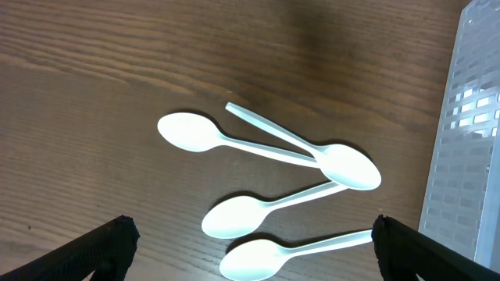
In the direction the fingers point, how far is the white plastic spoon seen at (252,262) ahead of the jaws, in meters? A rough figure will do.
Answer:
~0.10 m
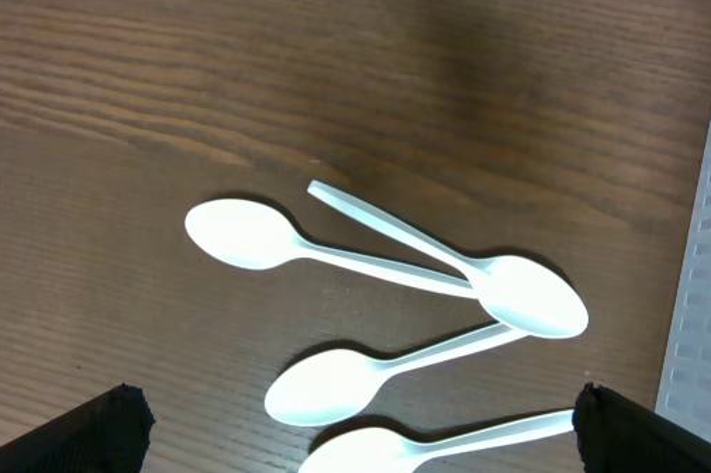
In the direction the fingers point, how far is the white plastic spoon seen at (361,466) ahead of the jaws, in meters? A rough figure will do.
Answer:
~0.10 m
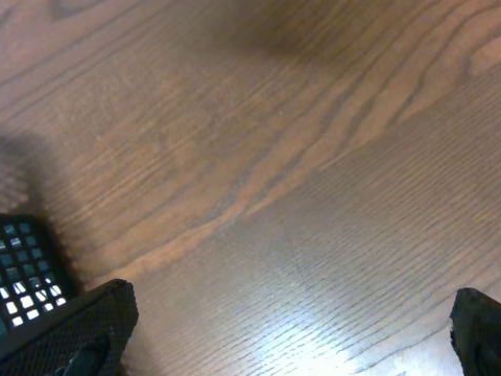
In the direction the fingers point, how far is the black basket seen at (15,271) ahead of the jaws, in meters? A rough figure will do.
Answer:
~0.14 m
